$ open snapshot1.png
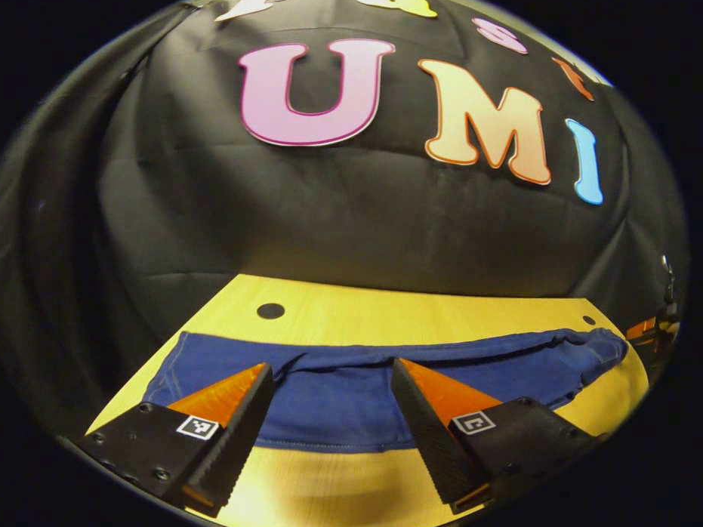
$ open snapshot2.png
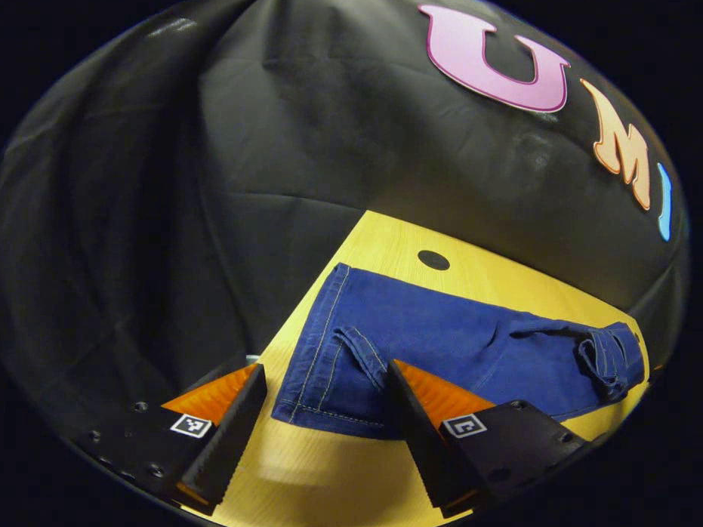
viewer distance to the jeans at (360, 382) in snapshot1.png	290 millimetres
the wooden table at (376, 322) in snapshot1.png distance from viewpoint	437 millimetres
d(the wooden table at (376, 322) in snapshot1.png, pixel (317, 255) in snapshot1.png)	208 millimetres
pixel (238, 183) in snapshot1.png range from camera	444 millimetres
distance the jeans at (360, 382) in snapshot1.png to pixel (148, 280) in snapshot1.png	713 millimetres
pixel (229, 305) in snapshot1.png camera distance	435 millimetres
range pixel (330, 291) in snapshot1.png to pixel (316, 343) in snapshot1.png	174 millimetres
